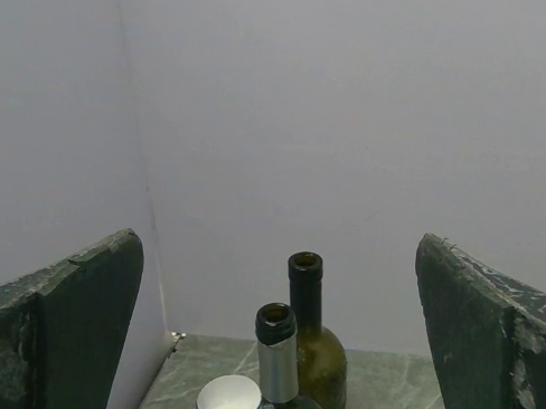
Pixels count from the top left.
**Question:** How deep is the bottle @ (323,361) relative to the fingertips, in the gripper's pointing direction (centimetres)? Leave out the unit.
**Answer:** 6.7

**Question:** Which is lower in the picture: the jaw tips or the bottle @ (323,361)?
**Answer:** the bottle @ (323,361)

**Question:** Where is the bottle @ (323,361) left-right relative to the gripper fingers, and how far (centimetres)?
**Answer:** right: 2.9

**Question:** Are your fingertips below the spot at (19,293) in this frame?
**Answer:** no

